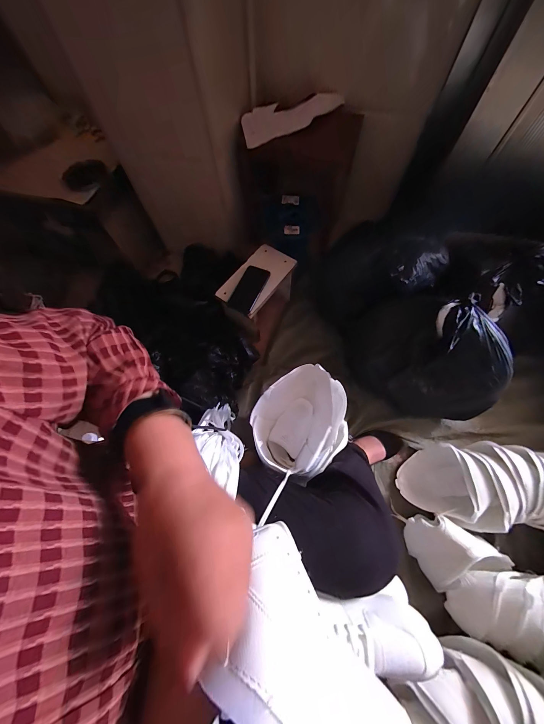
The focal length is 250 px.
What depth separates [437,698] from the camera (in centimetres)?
49.0

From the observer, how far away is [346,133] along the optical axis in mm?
830

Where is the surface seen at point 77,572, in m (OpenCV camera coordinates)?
(-0.133, 0.144, 0.173)

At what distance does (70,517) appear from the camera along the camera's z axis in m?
0.186

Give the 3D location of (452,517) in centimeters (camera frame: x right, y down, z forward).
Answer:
(47.5, 40.9, 66.8)

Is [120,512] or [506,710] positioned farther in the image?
[506,710]

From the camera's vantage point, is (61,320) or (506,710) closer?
(61,320)

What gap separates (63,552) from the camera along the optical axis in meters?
0.173

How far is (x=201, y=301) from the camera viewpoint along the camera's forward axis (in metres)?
0.806

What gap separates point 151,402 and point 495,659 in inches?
34.39

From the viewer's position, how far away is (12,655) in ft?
0.455

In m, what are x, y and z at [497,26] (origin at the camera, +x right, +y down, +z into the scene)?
(0.539, -0.804, 0.606)

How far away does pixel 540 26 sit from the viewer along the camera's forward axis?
1.685 ft

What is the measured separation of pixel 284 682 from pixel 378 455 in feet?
2.141

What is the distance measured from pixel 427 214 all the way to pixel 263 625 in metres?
1.142

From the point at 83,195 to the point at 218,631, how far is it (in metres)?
1.104

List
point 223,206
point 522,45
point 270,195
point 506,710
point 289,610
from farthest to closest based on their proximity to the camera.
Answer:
1. point 223,206
2. point 270,195
3. point 522,45
4. point 506,710
5. point 289,610

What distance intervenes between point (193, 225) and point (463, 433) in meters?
1.548

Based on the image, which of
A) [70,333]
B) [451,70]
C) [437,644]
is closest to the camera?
[70,333]

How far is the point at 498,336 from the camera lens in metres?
0.676

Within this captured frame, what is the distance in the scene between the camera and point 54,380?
0.216m

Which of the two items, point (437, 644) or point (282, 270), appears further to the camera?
point (282, 270)

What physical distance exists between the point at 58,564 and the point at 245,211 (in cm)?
137.0
